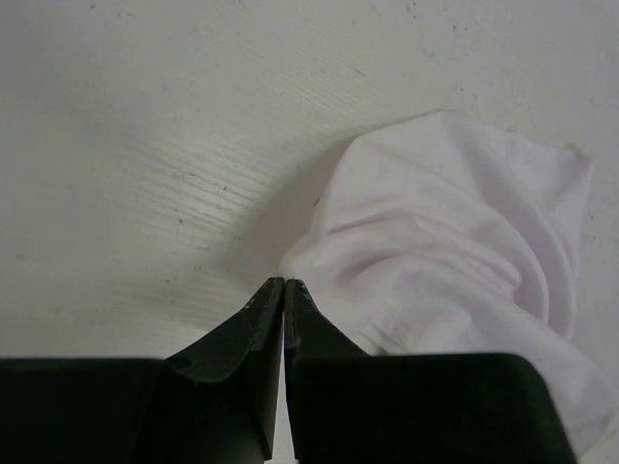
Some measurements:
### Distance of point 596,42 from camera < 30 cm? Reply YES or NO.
NO

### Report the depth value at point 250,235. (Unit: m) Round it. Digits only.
0.22

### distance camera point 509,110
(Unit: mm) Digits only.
330

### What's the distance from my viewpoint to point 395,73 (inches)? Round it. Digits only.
11

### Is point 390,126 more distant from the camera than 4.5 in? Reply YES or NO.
YES

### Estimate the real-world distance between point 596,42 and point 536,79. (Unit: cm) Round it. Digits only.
11

